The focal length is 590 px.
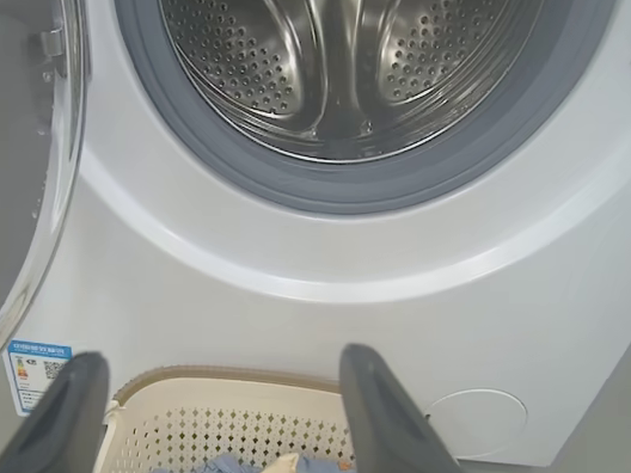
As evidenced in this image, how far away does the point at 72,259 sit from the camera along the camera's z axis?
460 millimetres

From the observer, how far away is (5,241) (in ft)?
0.857

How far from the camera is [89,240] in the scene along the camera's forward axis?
452mm

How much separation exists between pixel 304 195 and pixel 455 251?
13.3 cm

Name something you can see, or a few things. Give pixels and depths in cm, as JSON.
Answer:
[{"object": "basket", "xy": [193, 417], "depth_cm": 53.3}]

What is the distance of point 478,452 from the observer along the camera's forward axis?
2.017ft

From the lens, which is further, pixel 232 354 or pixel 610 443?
pixel 610 443

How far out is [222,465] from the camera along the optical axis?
54.4 cm

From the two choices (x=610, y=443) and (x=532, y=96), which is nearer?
(x=532, y=96)

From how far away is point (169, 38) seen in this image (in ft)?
1.331

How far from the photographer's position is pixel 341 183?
46.4 centimetres

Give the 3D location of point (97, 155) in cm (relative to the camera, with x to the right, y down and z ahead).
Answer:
(-16.6, -6.0, 43.0)

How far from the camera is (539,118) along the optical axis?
17.44 inches

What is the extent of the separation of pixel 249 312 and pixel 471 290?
7.25 inches

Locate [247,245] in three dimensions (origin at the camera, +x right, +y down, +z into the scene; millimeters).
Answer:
(-58, 9, 484)

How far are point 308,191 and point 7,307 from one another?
0.266 metres

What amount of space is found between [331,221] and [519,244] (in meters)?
0.147
